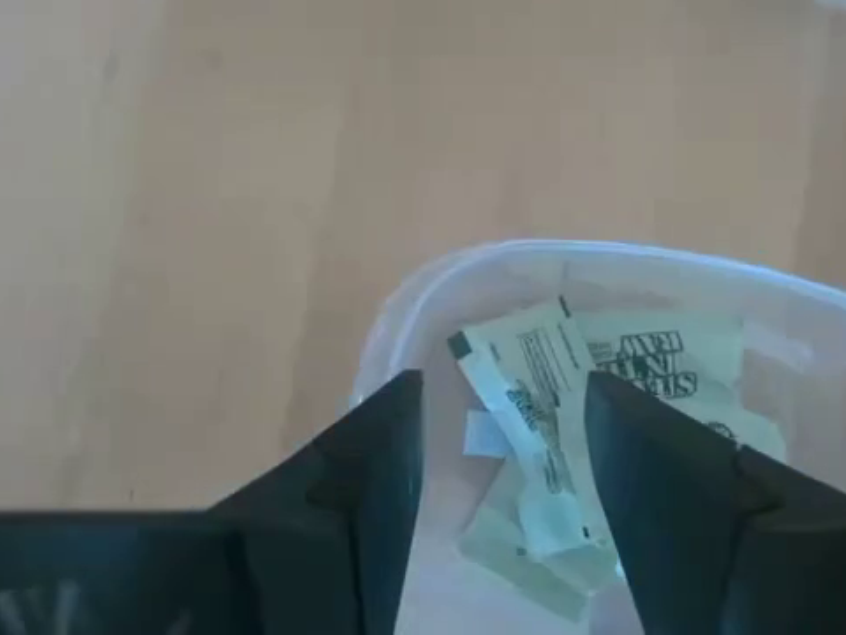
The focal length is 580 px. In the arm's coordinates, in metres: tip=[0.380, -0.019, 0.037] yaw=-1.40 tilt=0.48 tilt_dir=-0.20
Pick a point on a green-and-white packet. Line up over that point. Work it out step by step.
Green-and-white packet: pixel (520, 353)
Spot straight below the gripper: (455, 398)
Error right in the image ≈ 0.015 m
Error up in the image ≈ 0.012 m
Image right, in the arm's axes = (cos(yaw), sin(yaw)) = (cos(-1.40), sin(-1.40)) = (0.170, -0.985)
Image up, in the arm's axes = (-sin(yaw), cos(yaw)) = (0.985, 0.170)
Move = error right × image right + error up × image up = 0.015 × (0.170, -0.985) + 0.012 × (0.985, 0.170) = (0.014, -0.013) m
Target = tip + move = (0.380, -0.019) + (0.014, -0.013) = (0.394, -0.032) m
Length of the move = √(0.014² + (-0.013)²) = 0.019 m
Lined up before moving (within 0.02 m)? 0.019 < 0.02, so yes
